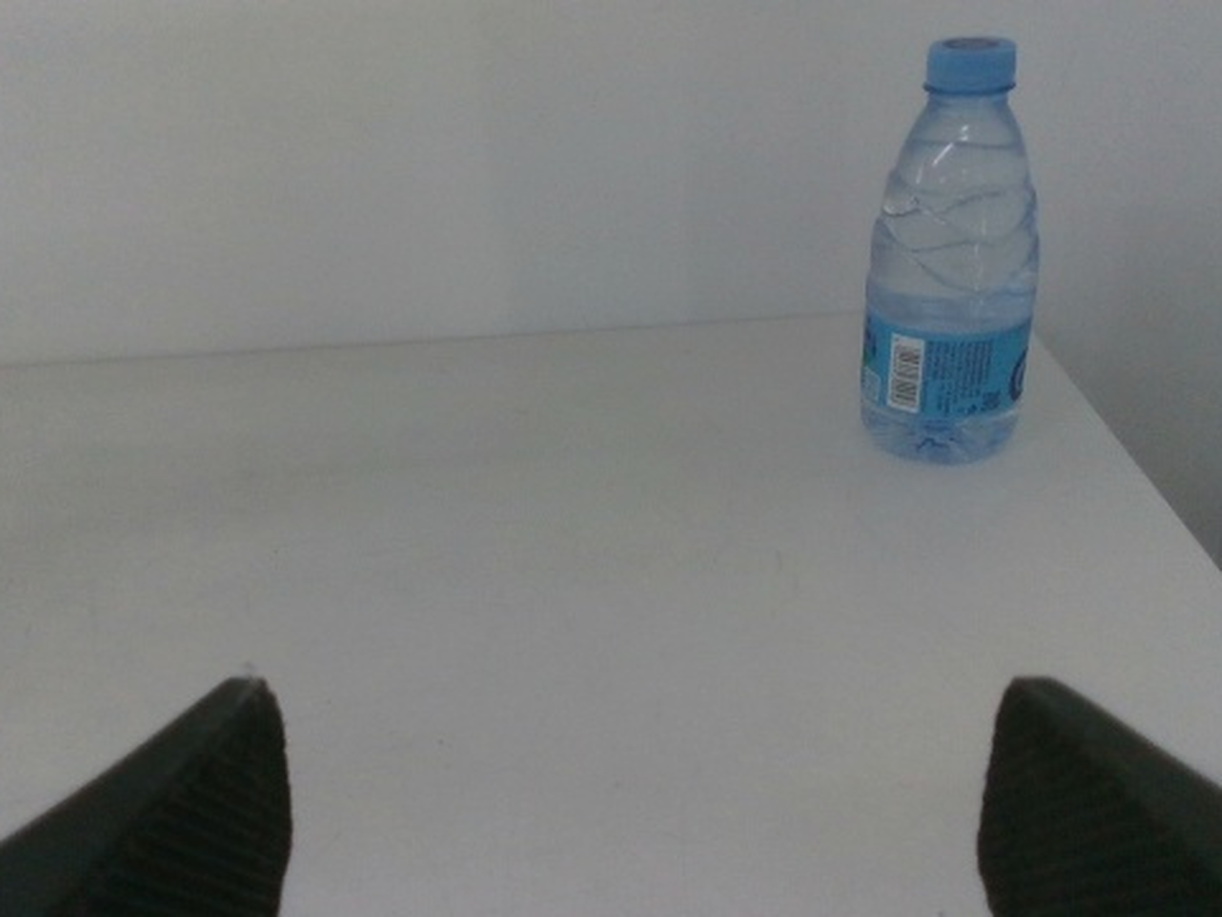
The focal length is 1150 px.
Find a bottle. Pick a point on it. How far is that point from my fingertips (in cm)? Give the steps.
Where the fingertips would meet: at (639, 762), depth ≈ 11.9 cm
Bottle: at (950, 281), depth ≈ 44.1 cm
Ahead = object depth − fingertip depth = 44.1 − 11.9 = 32.2 cm
Right of the fingertips ≈ 13.7 cm
Down from the fingertips ≈ -9.8 cm
Straight-line distance = √(ahead² + right² + down²) = √(32.2² + 13.7² + (-9.8)²) = 36.3 cm
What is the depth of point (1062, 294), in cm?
61.8
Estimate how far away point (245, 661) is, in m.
0.405
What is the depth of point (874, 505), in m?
0.465
